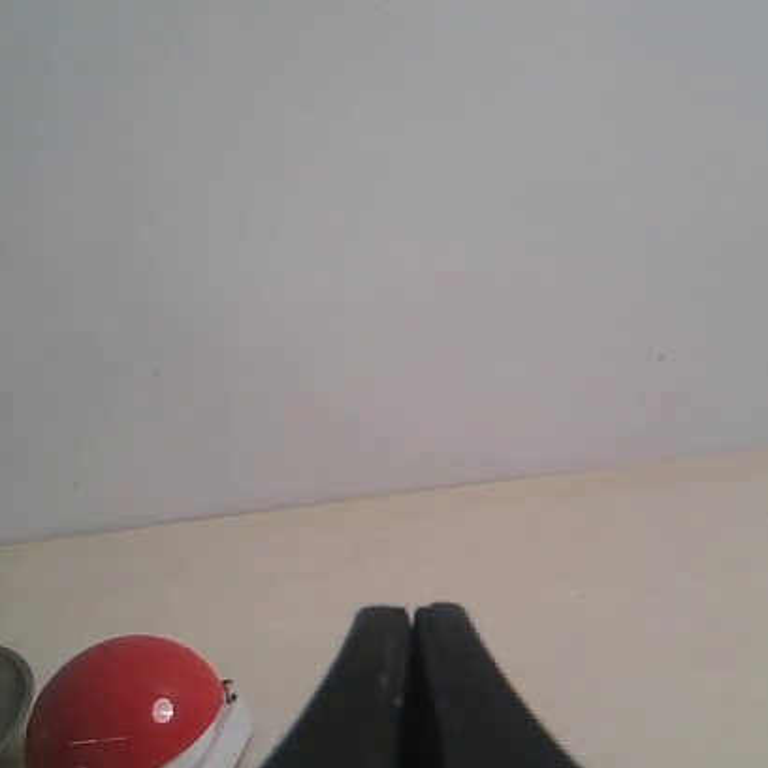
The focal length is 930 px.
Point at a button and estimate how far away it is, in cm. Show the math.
Pixel: (119, 712)
Edge pixels: (23, 744), (247, 744)
Span in pixels = 247 - 23 = 224 px
Real span ≈ 10.1 cm
Depth = focal length × real span / span in pixels = 930 × 10.1 / 224 = 41.9 cm
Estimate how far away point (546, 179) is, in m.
0.613
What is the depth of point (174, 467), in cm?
72.1
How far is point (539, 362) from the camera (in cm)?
66.4
